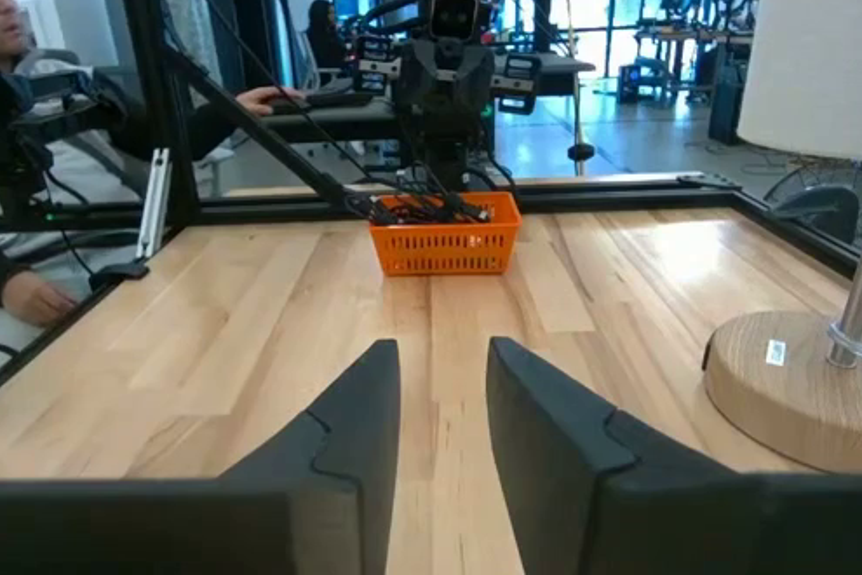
Is the white lamp positioned to the left or right of the gripper in this frame?
Right
In the direction the gripper is pointing, how far off is the white lamp?
16.5 cm
In the end effector frame, what up/down move lines me up with the white lamp?
Up by 5.1 cm
